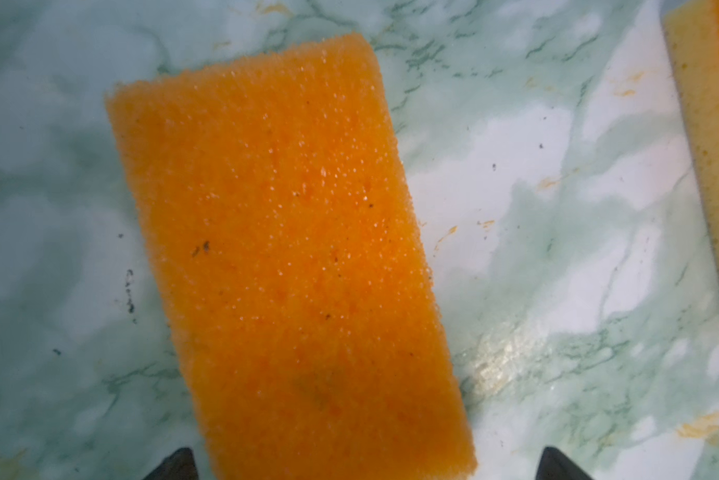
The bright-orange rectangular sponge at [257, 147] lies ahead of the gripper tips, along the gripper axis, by 30 mm.
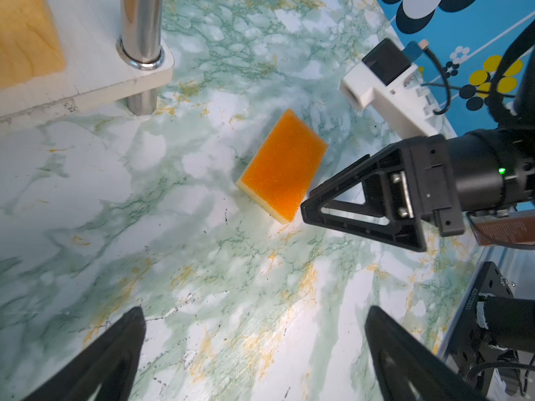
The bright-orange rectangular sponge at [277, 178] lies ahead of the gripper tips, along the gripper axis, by 157 mm.
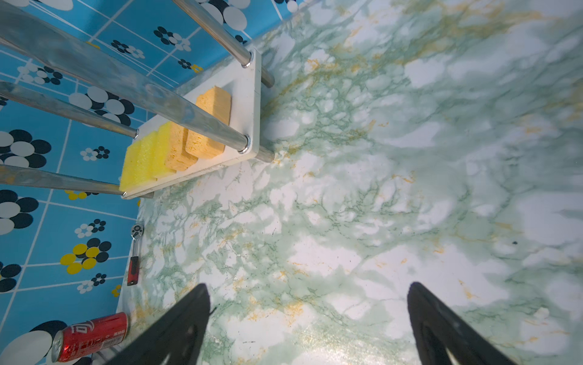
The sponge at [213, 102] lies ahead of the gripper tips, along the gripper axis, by 303 mm.
